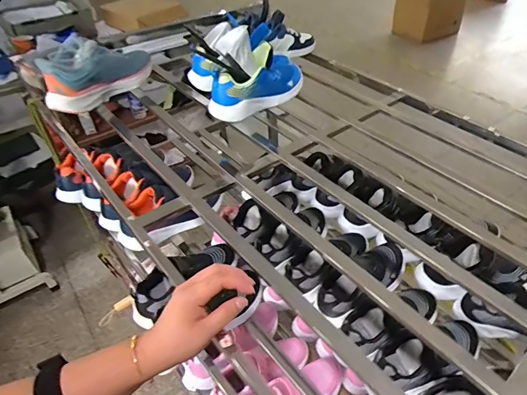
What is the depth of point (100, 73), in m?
0.791
